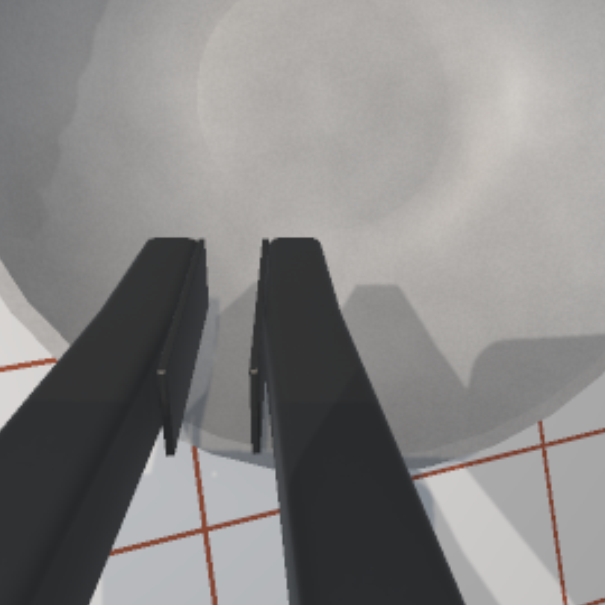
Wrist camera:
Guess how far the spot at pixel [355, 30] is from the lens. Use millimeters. 148 mm
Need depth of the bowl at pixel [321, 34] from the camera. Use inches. 5.8 in
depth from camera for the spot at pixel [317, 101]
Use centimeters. 14.8 cm
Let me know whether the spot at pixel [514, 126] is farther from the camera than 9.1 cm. yes
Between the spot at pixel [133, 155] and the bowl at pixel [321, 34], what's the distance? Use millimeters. 55 mm
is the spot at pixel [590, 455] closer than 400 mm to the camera yes
